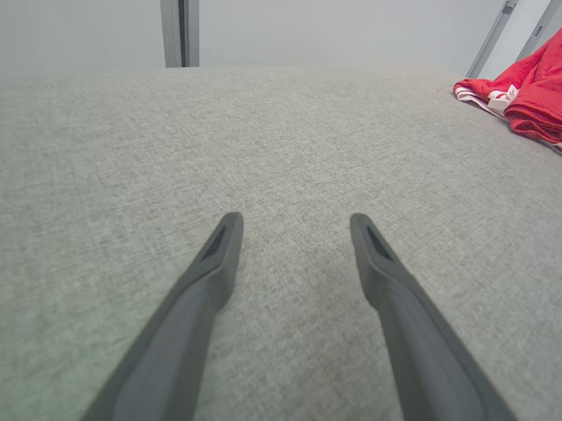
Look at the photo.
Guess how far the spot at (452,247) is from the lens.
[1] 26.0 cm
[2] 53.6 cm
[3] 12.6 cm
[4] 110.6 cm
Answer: 3
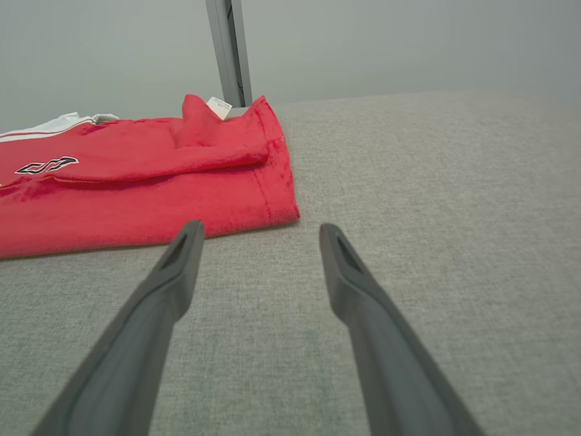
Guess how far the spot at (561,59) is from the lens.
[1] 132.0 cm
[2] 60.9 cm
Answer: 2
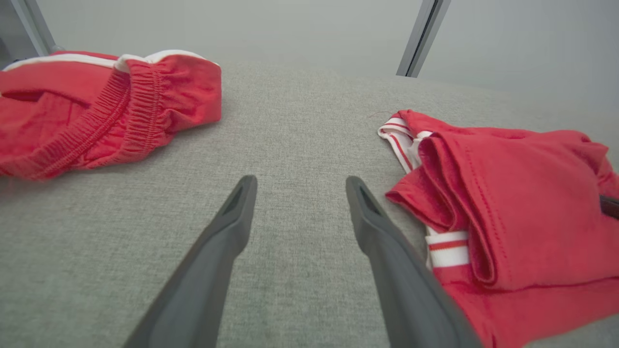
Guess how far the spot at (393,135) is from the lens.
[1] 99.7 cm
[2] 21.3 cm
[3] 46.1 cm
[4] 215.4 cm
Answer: 2
